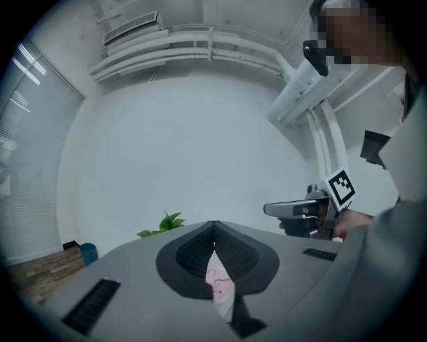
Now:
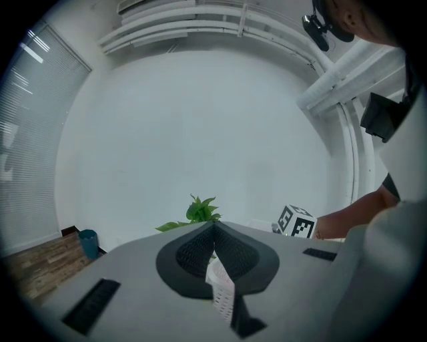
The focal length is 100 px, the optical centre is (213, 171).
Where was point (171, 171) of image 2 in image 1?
[154, 191]
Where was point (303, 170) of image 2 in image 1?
[274, 180]
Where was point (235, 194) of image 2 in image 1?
[207, 207]
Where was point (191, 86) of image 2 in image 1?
[168, 116]
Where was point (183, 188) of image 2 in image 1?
[164, 205]
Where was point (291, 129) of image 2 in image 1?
[258, 143]
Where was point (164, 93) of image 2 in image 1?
[146, 124]
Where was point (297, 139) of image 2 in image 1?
[266, 152]
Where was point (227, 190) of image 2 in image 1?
[200, 205]
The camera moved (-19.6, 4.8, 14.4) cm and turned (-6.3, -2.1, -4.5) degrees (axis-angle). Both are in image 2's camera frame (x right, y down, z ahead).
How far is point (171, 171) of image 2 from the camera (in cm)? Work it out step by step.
Same point in image 1: (154, 191)
Lens distortion: too large to triangulate
Estimated depth ~ 69.8 cm
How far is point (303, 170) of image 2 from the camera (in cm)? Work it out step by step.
Same point in image 1: (274, 180)
Lens distortion: too large to triangulate
Estimated depth ~ 72.6 cm
